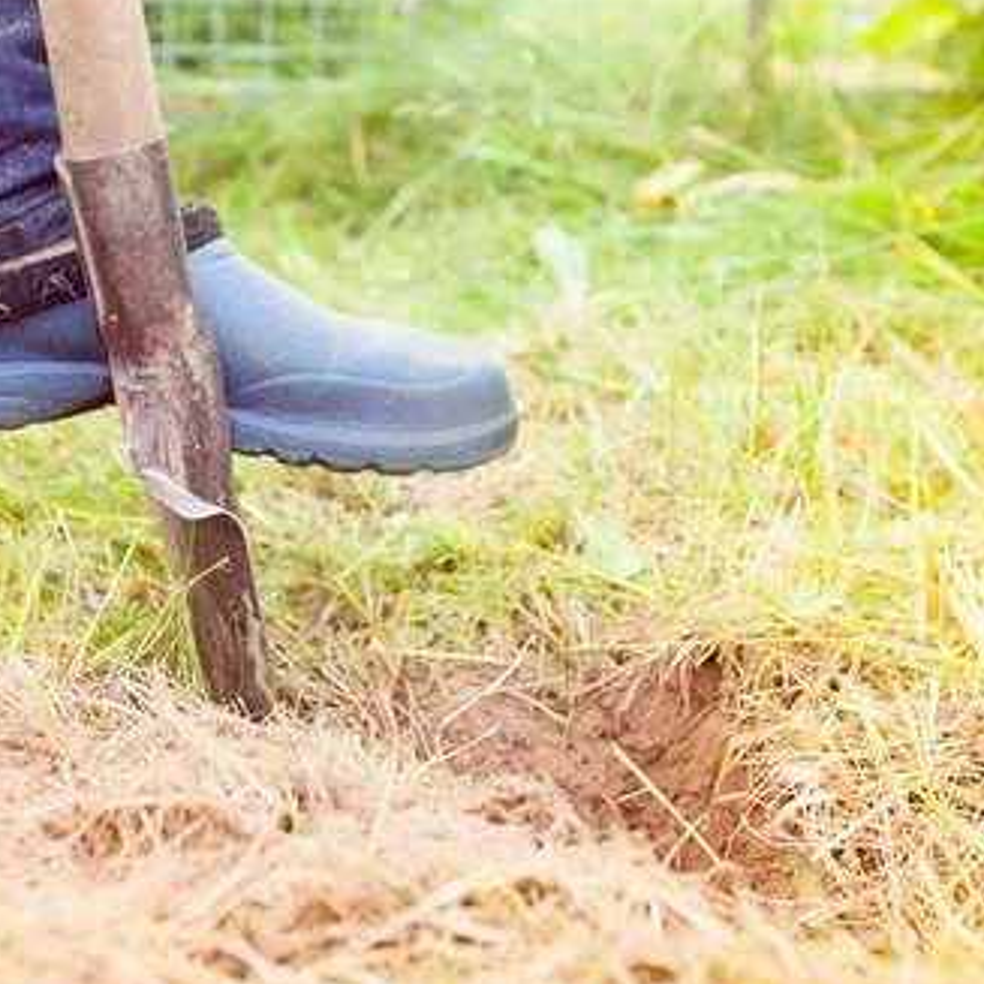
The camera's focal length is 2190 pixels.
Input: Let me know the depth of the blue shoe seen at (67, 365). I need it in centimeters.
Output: Maybe 88.1 centimeters.
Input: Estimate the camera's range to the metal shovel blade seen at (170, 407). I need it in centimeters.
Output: The camera is 82.8 centimeters from the metal shovel blade seen at (170, 407).
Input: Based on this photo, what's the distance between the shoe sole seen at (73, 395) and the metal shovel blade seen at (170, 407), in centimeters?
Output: ~6.8 centimeters
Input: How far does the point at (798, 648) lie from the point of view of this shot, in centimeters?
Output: Estimated at 84.2 centimeters.
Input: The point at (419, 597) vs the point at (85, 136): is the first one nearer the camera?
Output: no
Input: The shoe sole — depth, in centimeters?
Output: Around 87.9 centimeters.
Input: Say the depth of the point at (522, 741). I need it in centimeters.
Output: Looks like 85.2 centimeters.
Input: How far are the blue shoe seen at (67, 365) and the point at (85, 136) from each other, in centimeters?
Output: About 11.4 centimeters.
